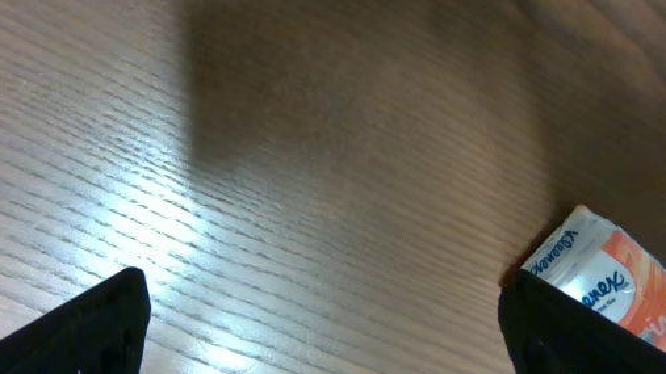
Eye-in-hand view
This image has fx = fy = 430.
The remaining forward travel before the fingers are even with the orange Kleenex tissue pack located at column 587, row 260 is 0.052 meters.
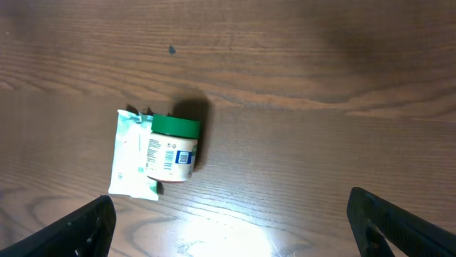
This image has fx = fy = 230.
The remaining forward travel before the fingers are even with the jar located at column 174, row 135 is 0.193 meters.
